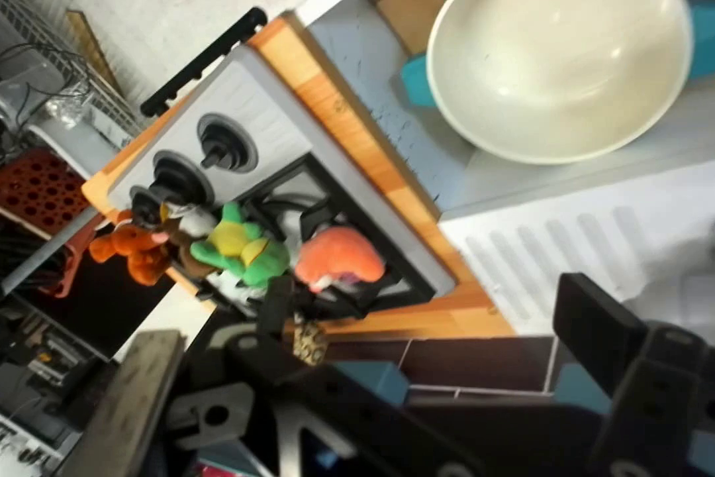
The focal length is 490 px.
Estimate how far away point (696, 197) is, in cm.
23.4
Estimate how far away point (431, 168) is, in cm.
33.5
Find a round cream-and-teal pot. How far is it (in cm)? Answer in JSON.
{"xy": [560, 80], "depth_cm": 30.5}
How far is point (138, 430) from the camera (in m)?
0.083
